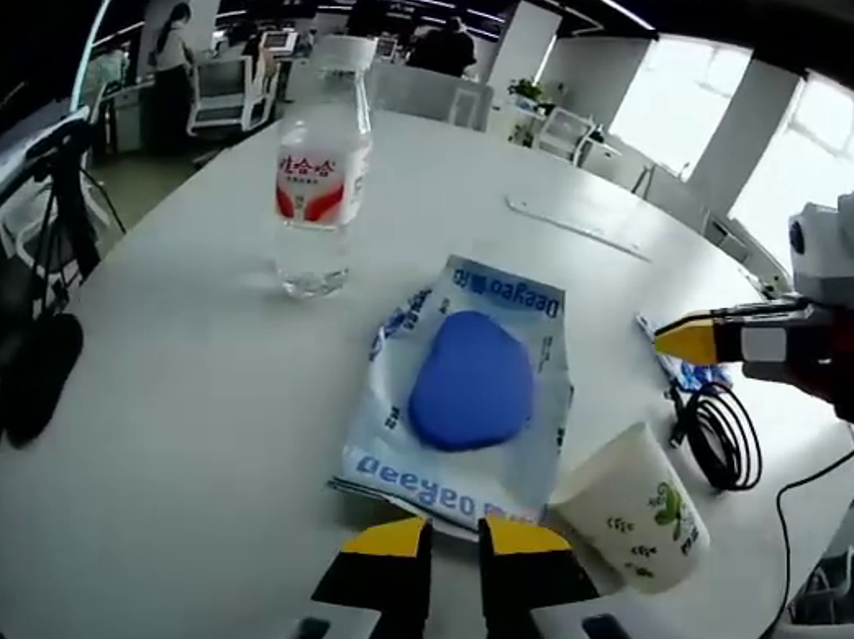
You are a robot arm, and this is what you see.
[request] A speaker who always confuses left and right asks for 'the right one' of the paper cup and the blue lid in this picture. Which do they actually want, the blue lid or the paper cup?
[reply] the blue lid
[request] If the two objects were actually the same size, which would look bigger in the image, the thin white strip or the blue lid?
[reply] the blue lid
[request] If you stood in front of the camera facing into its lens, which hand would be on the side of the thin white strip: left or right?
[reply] left
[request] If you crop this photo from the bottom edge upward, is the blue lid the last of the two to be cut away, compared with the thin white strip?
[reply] no
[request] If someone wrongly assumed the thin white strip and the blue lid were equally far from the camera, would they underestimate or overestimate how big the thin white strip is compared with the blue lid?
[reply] underestimate
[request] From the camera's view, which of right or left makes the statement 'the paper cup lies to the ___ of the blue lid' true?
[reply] right
